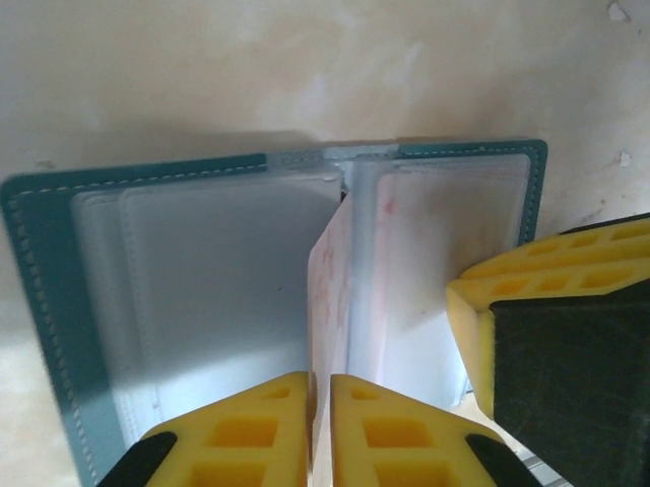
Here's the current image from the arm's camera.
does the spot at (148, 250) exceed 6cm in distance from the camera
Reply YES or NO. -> YES
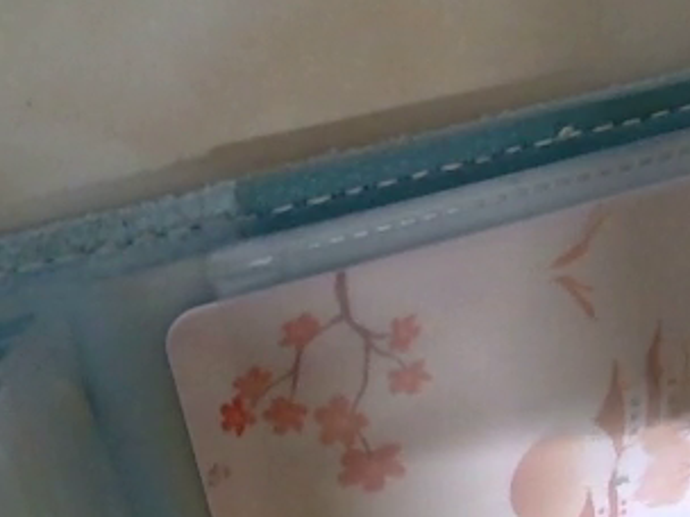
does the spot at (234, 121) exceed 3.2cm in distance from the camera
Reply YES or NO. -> YES
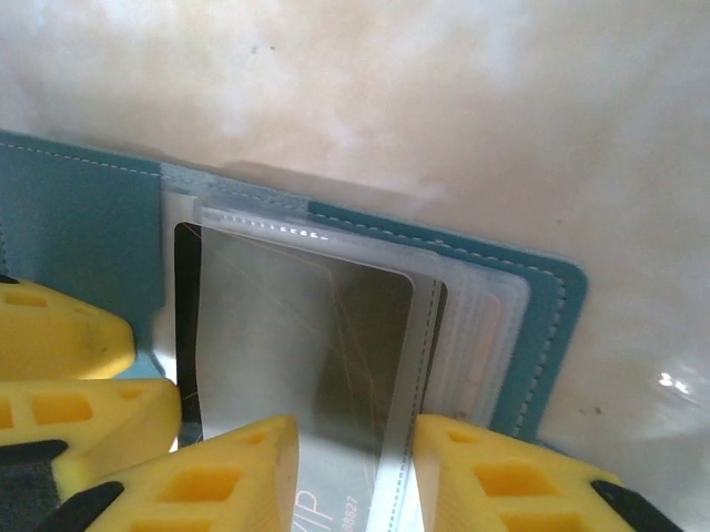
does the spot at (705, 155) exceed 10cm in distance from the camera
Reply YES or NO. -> NO
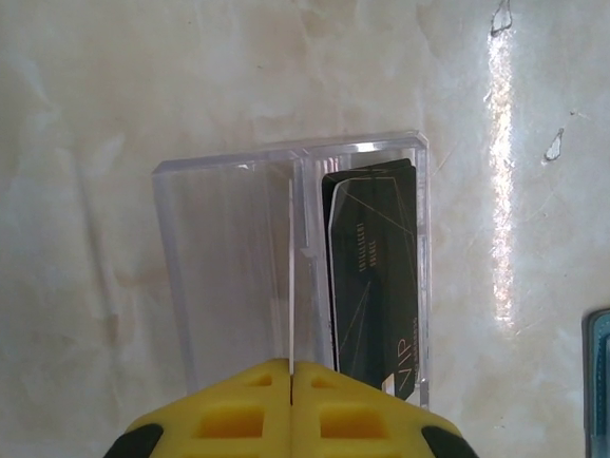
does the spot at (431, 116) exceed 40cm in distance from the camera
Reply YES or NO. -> NO
